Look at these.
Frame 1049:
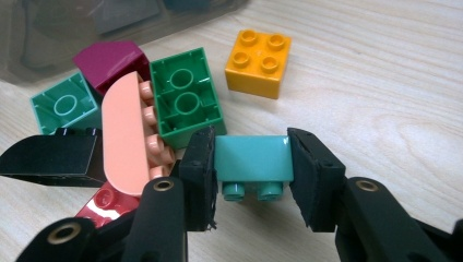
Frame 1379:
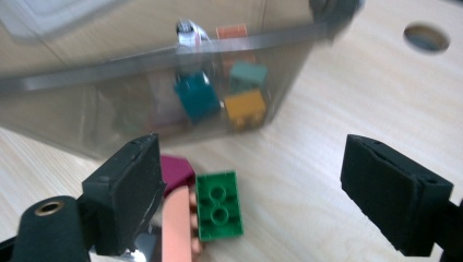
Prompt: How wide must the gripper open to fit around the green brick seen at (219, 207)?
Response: 1.3 inches.

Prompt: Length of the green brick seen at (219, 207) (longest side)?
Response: 1.9 inches.

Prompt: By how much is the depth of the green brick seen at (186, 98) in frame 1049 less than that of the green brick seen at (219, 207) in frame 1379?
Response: 2.8 inches.

